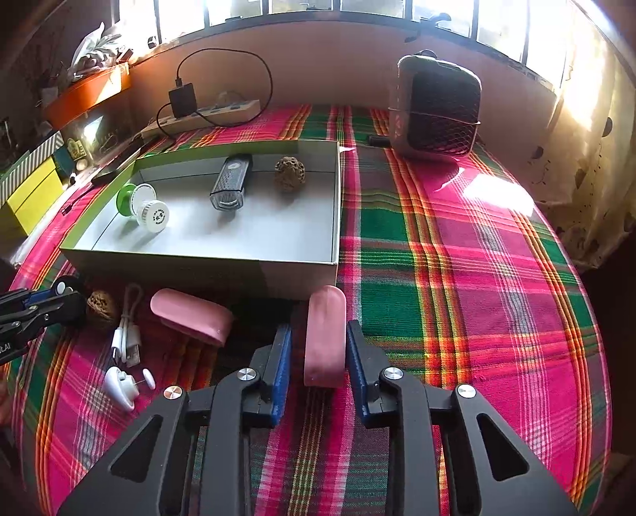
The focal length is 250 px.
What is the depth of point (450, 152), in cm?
24.4
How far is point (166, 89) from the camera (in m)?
0.390
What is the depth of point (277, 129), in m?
0.325
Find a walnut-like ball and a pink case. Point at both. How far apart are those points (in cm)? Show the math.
Walnut-like ball: at (290, 171), depth ≈ 18.8 cm
Pink case: at (202, 319), depth ≈ 11.1 cm
Offset in the image plane ≈ 11.0 cm
Depth offset = 18.8 − 11.1 = 7.7 cm
Total distance = √(offset in the image plane² + depth offset²) = √(11.0² + 7.7²) = 13.4 cm
